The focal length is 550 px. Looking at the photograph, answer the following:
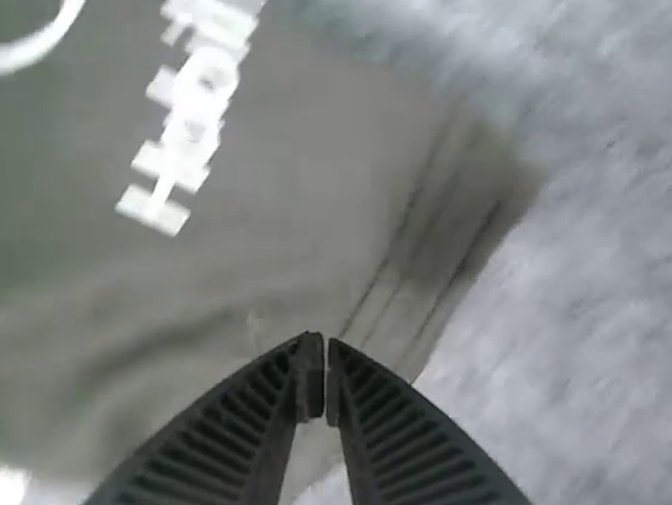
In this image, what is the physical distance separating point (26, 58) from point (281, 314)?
0.328 feet

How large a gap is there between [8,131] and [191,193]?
0.174 feet

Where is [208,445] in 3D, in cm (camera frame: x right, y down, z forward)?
(-2.1, 3.2, 9.3)

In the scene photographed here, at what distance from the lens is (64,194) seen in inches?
6.61

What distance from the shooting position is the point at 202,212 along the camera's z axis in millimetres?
169

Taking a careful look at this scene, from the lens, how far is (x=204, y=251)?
0.554 ft

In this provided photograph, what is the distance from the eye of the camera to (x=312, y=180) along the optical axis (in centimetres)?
16.4

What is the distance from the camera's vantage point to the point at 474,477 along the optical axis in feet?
0.28

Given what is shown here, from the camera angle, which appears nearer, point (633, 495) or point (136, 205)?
point (136, 205)

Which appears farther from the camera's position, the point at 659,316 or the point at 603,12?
the point at 659,316

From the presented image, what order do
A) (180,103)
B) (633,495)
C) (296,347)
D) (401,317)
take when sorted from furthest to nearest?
(633,495), (401,317), (180,103), (296,347)

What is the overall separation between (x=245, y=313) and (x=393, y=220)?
5.3cm

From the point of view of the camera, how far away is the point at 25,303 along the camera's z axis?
170 mm

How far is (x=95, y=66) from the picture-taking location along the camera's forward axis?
0.509ft

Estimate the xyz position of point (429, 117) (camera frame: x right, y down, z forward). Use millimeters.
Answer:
(26, -38, 155)

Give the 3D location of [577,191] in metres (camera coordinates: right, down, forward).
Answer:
(0.071, -0.018, 0.160)

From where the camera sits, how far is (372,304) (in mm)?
179

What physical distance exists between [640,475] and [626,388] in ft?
0.14

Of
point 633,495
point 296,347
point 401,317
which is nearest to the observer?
point 296,347

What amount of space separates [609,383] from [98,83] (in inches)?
7.27

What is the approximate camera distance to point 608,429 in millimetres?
193

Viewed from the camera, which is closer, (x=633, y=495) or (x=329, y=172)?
(x=329, y=172)

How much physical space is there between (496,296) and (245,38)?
0.348 feet
